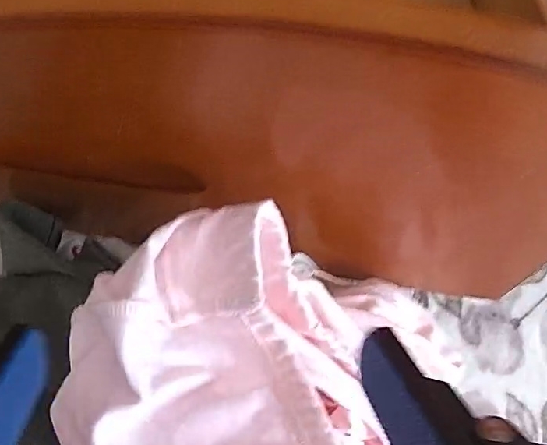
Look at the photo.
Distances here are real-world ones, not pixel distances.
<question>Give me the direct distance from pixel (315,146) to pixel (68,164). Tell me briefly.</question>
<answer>Somewhere around 10 cm.</answer>
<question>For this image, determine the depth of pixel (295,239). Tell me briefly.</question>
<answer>Pixel (295,239) sits about 19 cm away.</answer>
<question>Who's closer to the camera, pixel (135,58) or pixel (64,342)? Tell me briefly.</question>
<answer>It's pixel (135,58).</answer>
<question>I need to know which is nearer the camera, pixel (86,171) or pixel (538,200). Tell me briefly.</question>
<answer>Pixel (538,200) is the nearer one.</answer>
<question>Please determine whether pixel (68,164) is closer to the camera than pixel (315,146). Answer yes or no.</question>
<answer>No.</answer>
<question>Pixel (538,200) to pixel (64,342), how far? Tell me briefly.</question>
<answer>It comes to 18 cm.</answer>
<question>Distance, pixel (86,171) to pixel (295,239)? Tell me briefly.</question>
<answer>That's roughly 9 cm.</answer>
